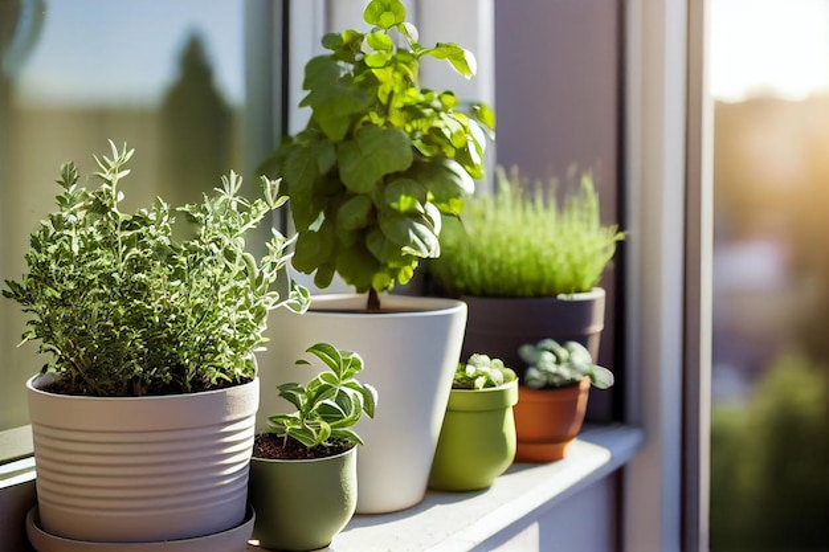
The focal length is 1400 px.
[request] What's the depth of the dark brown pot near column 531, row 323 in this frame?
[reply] 46.3 inches
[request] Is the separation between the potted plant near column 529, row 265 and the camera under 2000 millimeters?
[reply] Yep
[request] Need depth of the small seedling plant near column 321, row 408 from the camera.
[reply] 35.7 inches
